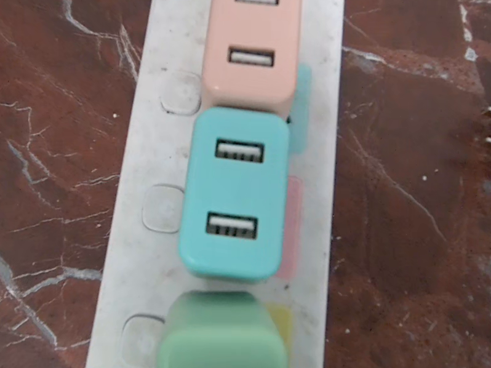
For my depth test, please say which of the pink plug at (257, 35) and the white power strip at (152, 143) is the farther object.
the white power strip
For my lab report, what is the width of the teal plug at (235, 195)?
1.0in
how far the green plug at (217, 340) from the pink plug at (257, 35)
2.9in
